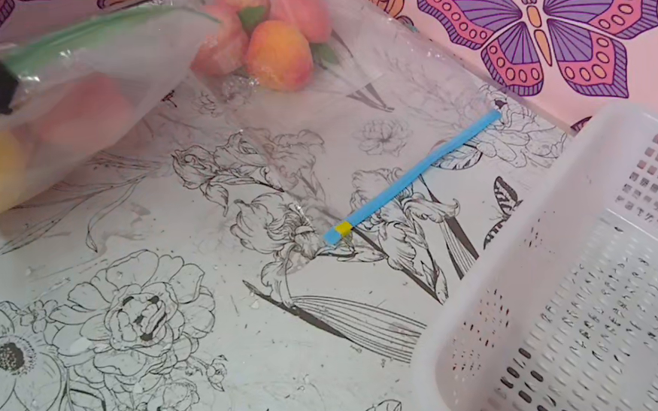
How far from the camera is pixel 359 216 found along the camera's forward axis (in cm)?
47.5

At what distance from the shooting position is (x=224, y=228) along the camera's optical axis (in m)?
0.471

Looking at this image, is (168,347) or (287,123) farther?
(287,123)

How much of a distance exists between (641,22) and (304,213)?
384 mm

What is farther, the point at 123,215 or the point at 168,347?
the point at 123,215

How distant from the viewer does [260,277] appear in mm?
440

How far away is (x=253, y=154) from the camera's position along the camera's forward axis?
527mm

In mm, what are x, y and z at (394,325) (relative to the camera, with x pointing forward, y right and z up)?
(413, 56, -90)

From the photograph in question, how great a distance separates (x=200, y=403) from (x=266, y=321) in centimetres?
6.8

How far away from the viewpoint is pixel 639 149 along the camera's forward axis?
42.9 cm

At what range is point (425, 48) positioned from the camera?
645 millimetres

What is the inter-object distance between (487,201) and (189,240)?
10.87 inches

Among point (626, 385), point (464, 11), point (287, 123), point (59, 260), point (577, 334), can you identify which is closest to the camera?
point (626, 385)

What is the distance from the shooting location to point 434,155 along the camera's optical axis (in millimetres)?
523

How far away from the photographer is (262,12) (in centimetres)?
57.0

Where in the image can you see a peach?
(81, 113)

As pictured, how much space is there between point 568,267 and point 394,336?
174 millimetres

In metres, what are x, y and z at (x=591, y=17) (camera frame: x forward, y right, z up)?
(0.501, 0.286, 0.191)
